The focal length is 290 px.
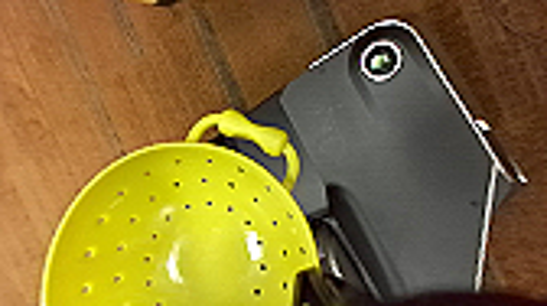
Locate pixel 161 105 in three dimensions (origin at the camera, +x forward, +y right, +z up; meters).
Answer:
(1.008, -0.383, 0.161)

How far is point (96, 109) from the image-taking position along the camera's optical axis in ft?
3.90

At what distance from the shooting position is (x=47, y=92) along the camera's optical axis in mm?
1324

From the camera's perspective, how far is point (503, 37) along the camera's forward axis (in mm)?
560

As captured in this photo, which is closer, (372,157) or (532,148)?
(372,157)

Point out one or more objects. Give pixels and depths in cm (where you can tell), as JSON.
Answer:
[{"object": "lime-yellow perforated bowl", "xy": [174, 232]}, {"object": "dark robot panel", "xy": [392, 154], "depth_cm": 42.8}]

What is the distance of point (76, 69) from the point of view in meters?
1.18

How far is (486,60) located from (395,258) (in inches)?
17.31

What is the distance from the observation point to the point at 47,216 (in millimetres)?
1640

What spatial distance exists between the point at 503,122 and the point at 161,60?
93.4 centimetres

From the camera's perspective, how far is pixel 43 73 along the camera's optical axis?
1298 mm

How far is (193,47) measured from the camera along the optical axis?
2.900 feet

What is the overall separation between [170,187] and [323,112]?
1.158 ft

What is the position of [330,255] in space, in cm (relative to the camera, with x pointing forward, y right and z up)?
(41.7, 8.2, -14.6)

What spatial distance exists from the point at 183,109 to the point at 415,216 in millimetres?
772

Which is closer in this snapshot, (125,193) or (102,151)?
(125,193)

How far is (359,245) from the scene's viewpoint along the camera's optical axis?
17.35 inches

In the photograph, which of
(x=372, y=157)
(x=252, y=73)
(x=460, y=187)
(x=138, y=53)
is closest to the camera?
(x=460, y=187)
